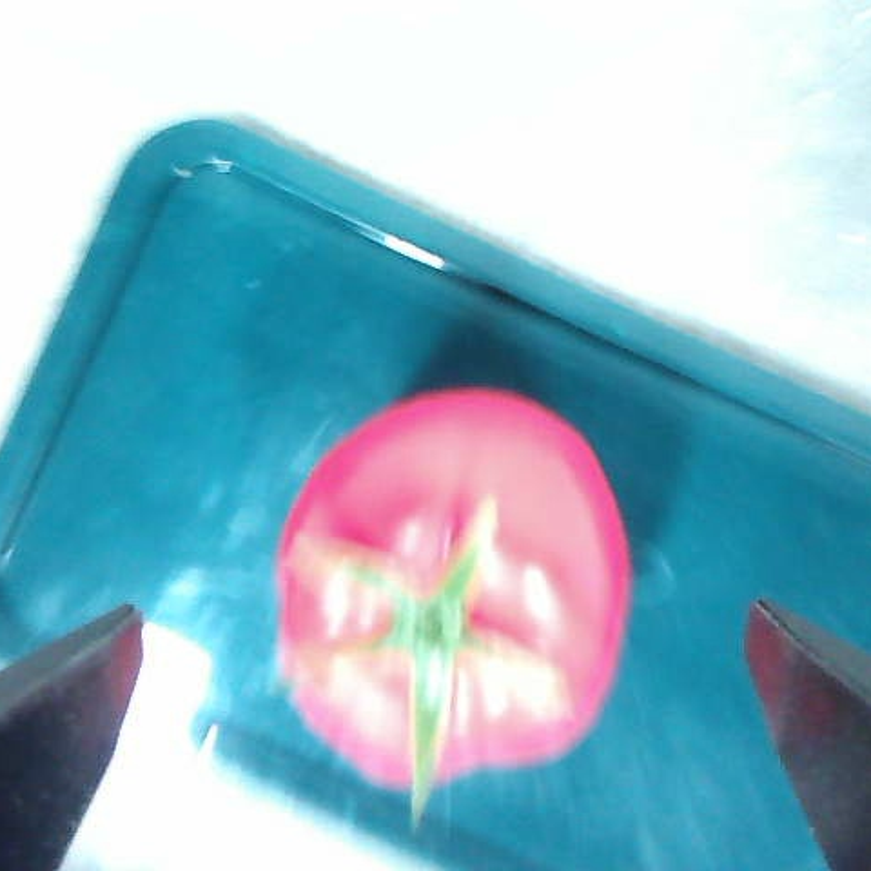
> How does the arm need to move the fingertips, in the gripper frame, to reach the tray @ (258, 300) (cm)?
5.0 to the left, 2.7 up, 11.0 forward
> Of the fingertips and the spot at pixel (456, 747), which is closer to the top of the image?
the fingertips
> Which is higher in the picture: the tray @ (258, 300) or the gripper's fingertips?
the tray @ (258, 300)
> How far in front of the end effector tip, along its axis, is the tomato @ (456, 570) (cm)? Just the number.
2.4
